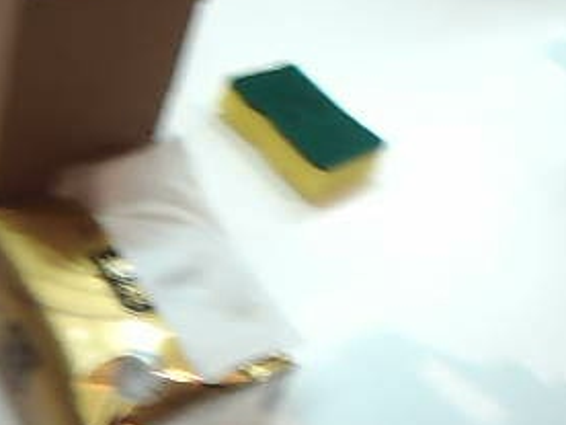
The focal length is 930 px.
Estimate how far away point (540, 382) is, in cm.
55.7
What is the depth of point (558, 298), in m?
0.628
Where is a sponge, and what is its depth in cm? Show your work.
Location: (320, 148)
Opposite edges: (237, 79), (358, 181)
Span in the image = √((358 - 237)² + (181 - 79)²) = 158 px
True span ≈ 10.9 cm
Distance = focal length × true span / span in the image = 930 × 10.9 / 158 = 64.2 cm
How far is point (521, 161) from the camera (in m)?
0.754
